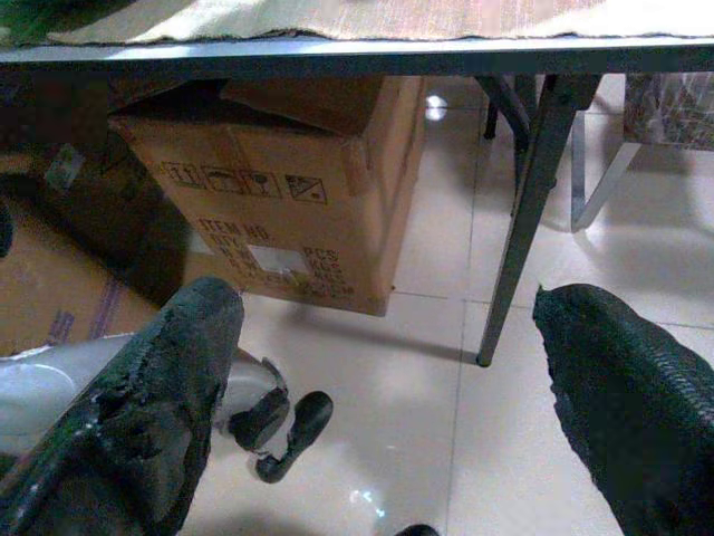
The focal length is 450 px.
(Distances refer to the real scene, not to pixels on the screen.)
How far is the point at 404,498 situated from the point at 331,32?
724mm

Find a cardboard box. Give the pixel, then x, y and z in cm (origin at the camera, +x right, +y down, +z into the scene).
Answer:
(280, 202), at (-10.5, -8.5, 63.1)

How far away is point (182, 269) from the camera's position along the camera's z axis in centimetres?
103.7

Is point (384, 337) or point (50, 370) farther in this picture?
point (384, 337)

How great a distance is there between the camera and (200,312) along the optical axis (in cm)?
8.0

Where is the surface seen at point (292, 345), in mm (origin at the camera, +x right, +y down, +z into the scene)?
(-125, 163, 896)

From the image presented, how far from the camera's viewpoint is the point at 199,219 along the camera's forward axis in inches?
29.46

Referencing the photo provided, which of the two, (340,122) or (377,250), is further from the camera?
(377,250)

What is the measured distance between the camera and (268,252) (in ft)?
2.557

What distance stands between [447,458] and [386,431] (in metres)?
0.113

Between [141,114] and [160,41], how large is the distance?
320 mm

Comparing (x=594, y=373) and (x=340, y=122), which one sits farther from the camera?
(x=340, y=122)

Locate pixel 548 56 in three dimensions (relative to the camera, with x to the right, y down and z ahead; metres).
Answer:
(0.096, -0.104, 0.224)

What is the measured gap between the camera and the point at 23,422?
12.16 inches

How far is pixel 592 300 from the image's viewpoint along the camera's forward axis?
85 mm

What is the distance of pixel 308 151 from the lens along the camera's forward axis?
526 millimetres

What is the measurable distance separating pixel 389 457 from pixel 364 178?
1.634 ft

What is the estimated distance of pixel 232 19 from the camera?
27.8 cm
